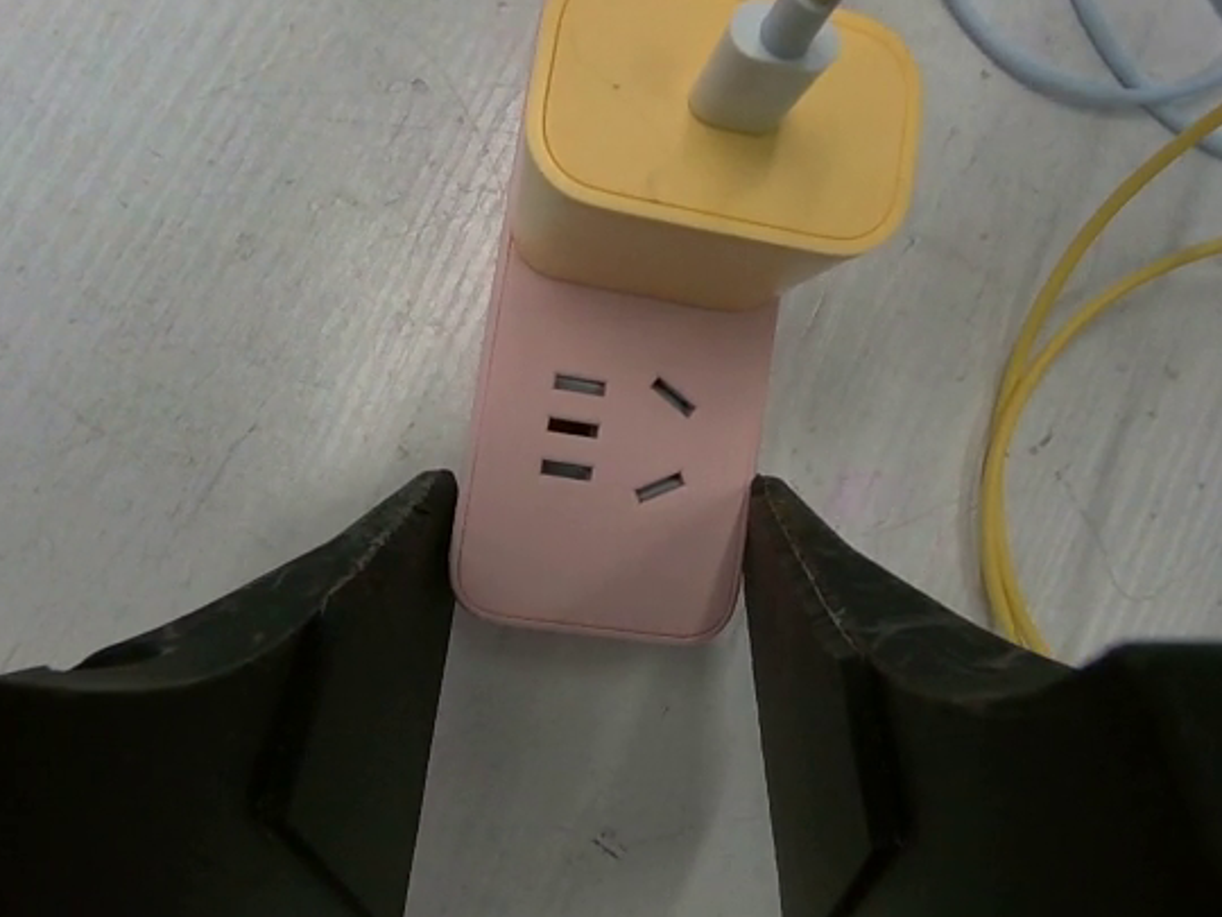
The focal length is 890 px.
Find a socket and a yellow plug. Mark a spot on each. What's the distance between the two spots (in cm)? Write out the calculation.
Socket: pixel (618, 401), depth ~ 13.3 cm
Yellow plug: pixel (655, 202), depth ~ 9.5 cm
Offset in the image plane ~ 2.2 cm
Depth offset = 13.3 - 9.5 = 3.8 cm
Distance = sqrt(offset in the image plane**2 + depth offset**2) = sqrt(2.2**2 + 3.8**2) = 4.4 cm
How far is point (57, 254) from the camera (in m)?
0.145
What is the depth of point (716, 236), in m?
0.097
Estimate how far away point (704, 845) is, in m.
0.159
